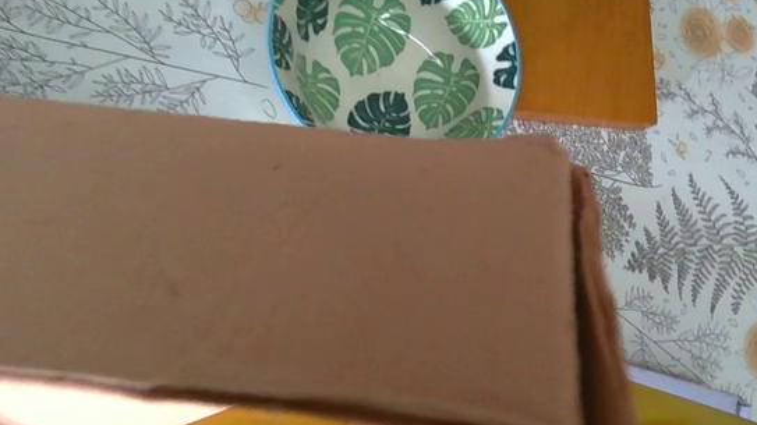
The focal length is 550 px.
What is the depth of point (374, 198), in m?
0.061
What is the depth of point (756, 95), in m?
0.424
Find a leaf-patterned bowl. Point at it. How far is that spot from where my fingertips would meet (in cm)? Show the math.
Where the fingertips would meet: at (457, 389), depth: about 9.3 cm
Leaf-patterned bowl: at (392, 39), depth: about 30.0 cm
Ahead = object depth - fingertip depth = 30.0 - 9.3 = 20.7 cm
Right of the fingertips: about -3.3 cm
Down from the fingertips: about -11.4 cm
Distance = sqrt(ahead^2 + right^2 + down^2) = sqrt(20.7^2 + (-3.3)^2 + (-11.4)^2) = 23.9 cm
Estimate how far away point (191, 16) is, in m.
0.272
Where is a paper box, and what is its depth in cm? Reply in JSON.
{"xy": [404, 283], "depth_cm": 5.4}
